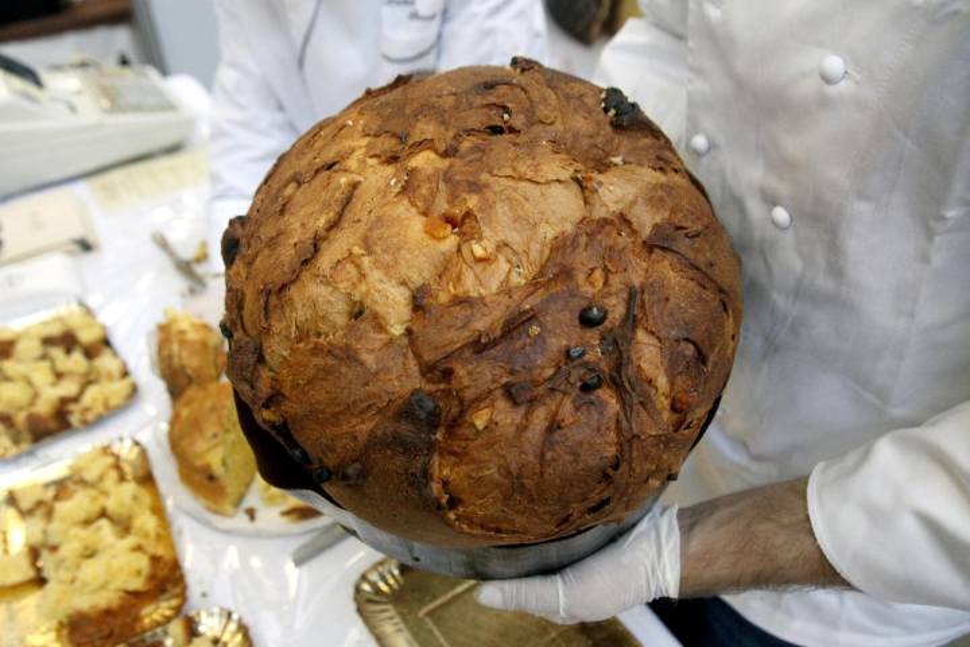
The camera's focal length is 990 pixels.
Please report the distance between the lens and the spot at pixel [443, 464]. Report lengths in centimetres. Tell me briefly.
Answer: Roughly 57.2cm.
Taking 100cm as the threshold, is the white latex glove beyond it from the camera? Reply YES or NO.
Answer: NO
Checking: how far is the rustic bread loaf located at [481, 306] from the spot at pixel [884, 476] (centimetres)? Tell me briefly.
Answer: About 28.9cm.
